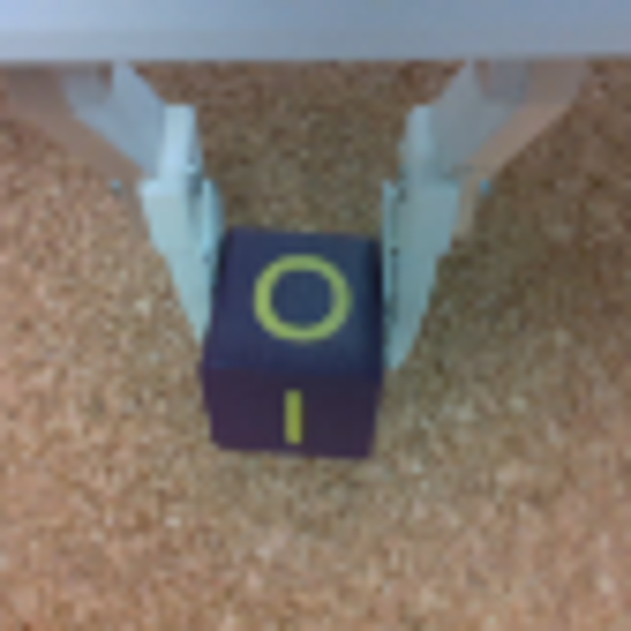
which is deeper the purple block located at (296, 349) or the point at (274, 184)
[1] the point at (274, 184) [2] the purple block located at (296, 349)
[1] the point at (274, 184)
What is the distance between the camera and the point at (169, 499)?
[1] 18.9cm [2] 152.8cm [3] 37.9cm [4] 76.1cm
[1] 18.9cm
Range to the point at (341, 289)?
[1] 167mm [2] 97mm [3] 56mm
[1] 167mm
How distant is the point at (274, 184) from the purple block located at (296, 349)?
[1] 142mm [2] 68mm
[2] 68mm
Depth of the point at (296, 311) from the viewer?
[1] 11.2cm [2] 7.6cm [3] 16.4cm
[3] 16.4cm
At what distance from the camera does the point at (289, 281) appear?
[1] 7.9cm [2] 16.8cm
[2] 16.8cm
